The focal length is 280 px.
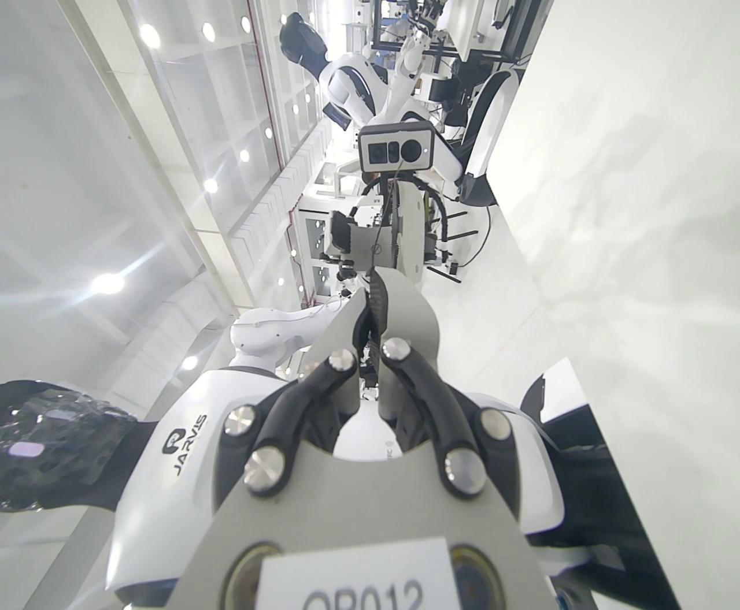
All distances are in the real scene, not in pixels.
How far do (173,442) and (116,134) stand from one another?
4.380m

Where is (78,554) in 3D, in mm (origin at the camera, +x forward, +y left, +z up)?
(2875, 3408, -3020)

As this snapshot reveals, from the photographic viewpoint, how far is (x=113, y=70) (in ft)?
9.042

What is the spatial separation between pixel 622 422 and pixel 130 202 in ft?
15.673

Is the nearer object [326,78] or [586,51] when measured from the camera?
[586,51]

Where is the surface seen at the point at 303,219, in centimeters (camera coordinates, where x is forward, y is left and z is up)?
(604.9, 163.3, 169.6)

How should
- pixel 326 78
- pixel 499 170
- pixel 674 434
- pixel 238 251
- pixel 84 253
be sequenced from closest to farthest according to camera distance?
pixel 674 434, pixel 499 170, pixel 326 78, pixel 84 253, pixel 238 251

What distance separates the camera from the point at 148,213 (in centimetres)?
357.4

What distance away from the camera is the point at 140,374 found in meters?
3.838

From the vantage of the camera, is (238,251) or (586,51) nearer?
(586,51)

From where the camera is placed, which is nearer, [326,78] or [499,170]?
[499,170]

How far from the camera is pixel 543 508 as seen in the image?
0.353 meters

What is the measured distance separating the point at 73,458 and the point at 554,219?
28.61 inches

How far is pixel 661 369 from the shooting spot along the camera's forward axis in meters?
0.168

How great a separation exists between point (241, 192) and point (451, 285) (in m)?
4.371

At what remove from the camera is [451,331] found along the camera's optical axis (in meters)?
2.681

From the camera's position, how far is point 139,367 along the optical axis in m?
3.797

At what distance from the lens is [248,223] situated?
4.892 metres

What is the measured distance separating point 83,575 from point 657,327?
560.0 cm

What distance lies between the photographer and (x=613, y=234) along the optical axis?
0.702ft

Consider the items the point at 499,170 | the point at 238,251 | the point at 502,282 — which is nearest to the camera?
the point at 499,170

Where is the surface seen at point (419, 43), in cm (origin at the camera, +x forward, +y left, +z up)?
(103.1, -17.9, 99.0)

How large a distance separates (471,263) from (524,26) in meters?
1.593
